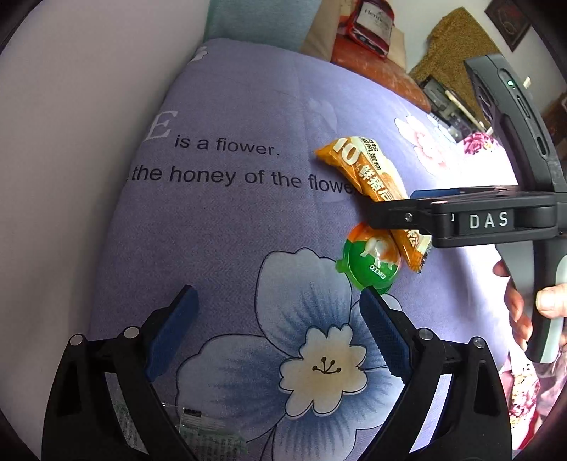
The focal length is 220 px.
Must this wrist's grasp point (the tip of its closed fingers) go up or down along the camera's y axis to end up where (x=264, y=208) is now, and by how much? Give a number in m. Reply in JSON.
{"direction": "up", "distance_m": 0.050}

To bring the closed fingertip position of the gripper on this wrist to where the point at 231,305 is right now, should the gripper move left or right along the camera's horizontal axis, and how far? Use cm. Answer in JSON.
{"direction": "left", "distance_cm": 2.6}

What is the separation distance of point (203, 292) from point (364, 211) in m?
0.143

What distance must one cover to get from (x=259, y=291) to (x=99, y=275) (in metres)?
0.105

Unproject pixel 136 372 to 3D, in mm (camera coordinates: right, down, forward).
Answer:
(-46, 46, 49)

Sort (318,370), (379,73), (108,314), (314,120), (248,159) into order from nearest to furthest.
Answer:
(108,314), (318,370), (248,159), (314,120), (379,73)

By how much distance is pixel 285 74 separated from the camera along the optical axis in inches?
9.57

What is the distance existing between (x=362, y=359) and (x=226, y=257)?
0.384 ft

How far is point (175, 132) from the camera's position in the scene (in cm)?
15.7

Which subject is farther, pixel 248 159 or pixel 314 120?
pixel 314 120

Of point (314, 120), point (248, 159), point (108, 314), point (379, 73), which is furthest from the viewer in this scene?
point (379, 73)

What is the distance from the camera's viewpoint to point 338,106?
0.242 meters

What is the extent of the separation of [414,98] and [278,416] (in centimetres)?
123.9

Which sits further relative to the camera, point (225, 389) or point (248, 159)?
point (248, 159)

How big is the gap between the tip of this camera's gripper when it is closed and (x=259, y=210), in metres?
0.054

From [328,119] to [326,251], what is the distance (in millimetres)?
160

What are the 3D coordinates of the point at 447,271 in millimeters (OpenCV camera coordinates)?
(190, 46, 185)

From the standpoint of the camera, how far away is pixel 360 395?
0.369ft

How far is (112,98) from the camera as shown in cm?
9.6

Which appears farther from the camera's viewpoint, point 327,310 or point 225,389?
point 327,310

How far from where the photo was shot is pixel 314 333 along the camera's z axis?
12.5 centimetres

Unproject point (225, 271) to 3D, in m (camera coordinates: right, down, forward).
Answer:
(-0.031, 0.025, 0.127)

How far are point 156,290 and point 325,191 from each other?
0.474 feet

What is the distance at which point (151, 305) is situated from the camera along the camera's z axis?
10.5 centimetres

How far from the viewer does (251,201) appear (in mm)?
150

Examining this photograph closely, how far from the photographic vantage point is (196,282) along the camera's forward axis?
119mm

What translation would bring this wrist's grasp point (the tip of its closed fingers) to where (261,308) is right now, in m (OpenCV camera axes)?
(-0.009, 0.012, -0.007)
